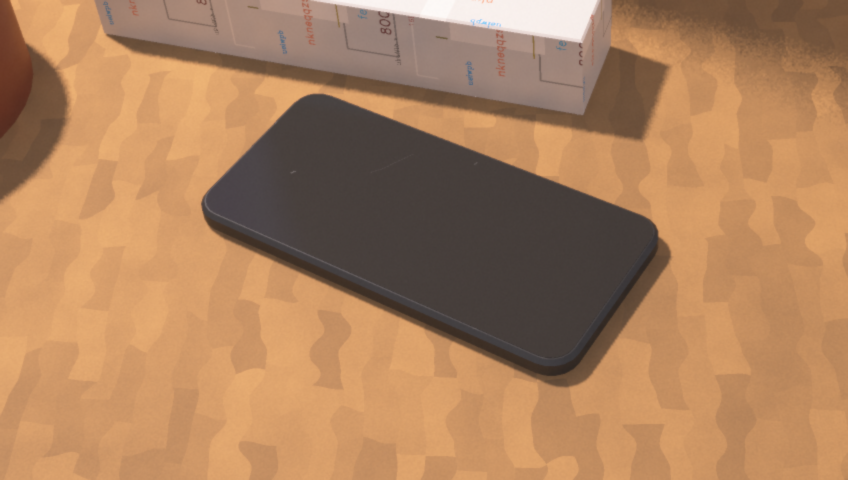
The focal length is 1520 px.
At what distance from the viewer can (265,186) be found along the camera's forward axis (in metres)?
0.536

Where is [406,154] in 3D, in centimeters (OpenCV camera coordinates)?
(-0.6, -3.1, 54.1)

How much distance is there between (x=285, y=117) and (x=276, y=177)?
0.031 metres

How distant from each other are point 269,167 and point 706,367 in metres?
0.172

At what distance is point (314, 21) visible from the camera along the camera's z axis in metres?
0.570

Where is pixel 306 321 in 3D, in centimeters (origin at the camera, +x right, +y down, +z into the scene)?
(-3.9, 2.7, 50.3)

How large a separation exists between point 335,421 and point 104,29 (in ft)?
0.730

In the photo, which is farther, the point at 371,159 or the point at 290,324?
the point at 371,159

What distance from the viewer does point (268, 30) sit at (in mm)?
581

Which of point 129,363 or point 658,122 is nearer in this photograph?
point 129,363

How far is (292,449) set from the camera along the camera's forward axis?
1.536 feet

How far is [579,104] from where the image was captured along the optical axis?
55.5 centimetres

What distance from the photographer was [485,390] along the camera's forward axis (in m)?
0.478

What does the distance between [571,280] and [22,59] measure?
9.39 inches

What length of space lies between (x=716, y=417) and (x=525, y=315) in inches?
2.69

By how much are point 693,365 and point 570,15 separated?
0.140 meters

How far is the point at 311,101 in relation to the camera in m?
0.565

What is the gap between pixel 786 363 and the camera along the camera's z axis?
0.475m

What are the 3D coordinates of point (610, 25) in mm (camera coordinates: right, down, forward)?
(71, -82, 576)

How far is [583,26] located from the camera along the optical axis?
0.538m
